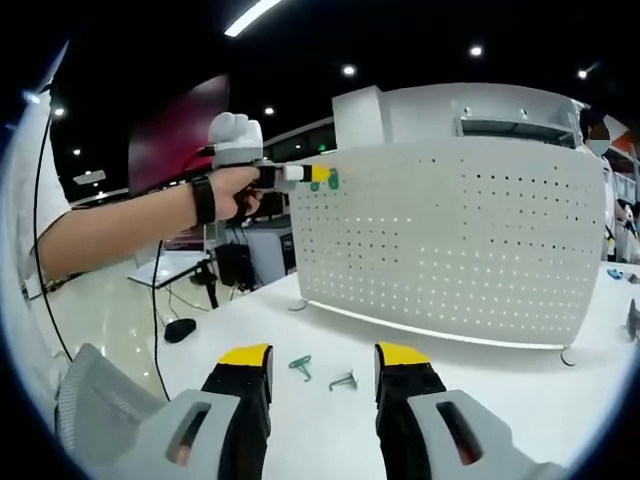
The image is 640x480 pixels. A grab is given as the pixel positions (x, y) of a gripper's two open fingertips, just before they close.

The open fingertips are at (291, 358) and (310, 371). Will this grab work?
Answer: Yes

